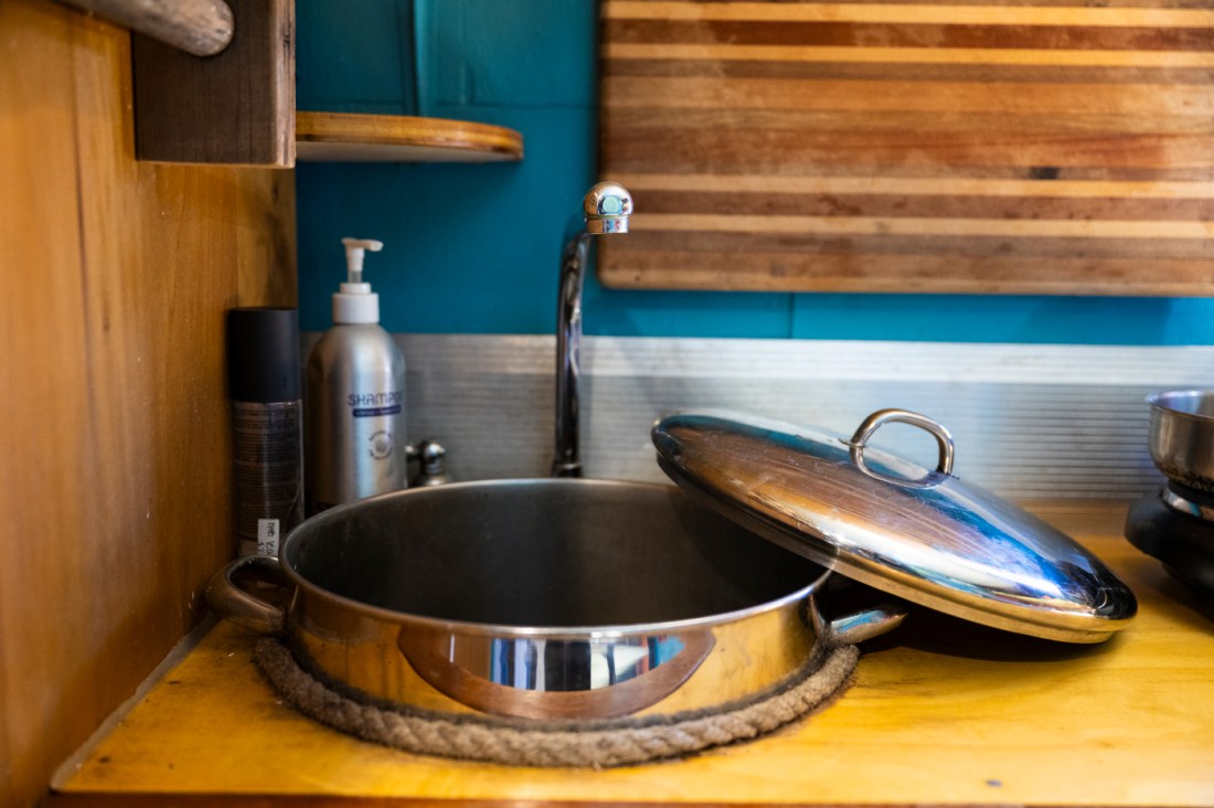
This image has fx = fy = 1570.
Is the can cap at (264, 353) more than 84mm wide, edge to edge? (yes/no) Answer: no
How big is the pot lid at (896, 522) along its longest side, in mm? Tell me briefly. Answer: It's about 294mm long.
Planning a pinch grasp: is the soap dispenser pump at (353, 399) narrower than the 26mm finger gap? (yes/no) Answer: no
